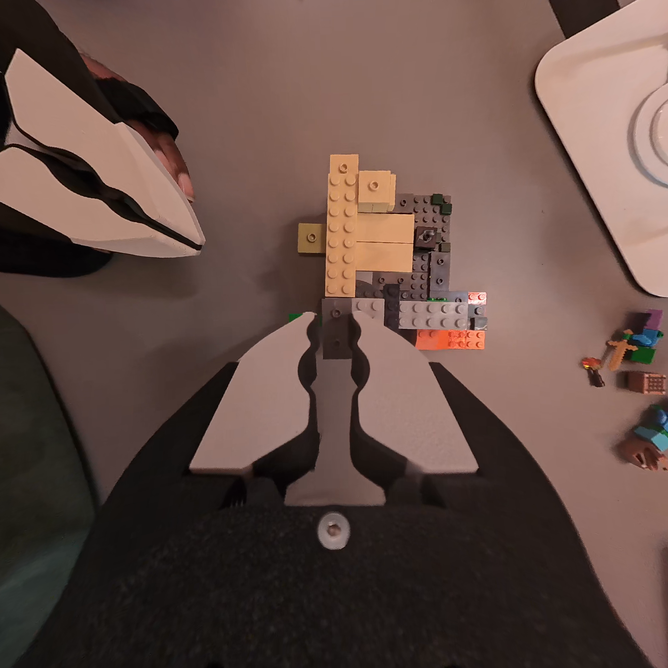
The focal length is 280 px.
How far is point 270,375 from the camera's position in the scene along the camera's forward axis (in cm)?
9.0

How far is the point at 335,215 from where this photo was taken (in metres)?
0.15

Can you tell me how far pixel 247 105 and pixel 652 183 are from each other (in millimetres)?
342

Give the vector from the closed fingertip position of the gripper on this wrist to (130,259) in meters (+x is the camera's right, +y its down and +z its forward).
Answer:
(-0.183, -0.058, 0.108)

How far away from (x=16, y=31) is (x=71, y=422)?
275mm

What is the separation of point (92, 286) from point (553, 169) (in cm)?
41.4

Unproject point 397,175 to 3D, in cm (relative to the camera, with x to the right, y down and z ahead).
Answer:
(5.5, -13.6, 24.0)

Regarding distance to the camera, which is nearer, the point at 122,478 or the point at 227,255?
the point at 122,478

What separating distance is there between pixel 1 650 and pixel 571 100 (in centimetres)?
58.8

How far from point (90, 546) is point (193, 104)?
31.9 cm

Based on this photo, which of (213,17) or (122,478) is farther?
(213,17)

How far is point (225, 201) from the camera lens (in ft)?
0.81

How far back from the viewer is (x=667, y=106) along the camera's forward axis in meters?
0.22

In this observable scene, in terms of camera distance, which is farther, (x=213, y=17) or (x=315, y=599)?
(x=213, y=17)

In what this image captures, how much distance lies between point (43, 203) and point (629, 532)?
1.510 feet

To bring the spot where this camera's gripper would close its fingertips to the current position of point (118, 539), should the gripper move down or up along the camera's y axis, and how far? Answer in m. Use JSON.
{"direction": "down", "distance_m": 0.046}

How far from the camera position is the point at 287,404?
79 mm

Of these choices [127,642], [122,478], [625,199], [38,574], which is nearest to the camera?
[127,642]

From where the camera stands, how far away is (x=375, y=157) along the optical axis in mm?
241

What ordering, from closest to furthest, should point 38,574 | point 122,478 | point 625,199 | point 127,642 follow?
point 127,642 < point 122,478 < point 38,574 < point 625,199

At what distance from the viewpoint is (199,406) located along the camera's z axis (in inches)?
3.09

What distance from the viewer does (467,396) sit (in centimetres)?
8.2

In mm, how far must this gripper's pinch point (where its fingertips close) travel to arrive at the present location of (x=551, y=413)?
222

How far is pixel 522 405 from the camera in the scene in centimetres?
24.0

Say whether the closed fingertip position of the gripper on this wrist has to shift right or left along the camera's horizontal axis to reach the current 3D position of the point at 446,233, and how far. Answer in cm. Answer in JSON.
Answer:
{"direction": "right", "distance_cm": 9.6}

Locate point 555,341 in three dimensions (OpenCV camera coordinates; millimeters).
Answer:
(188, 6, 237)

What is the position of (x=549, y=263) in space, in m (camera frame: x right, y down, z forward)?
(0.181, -0.059, 0.236)
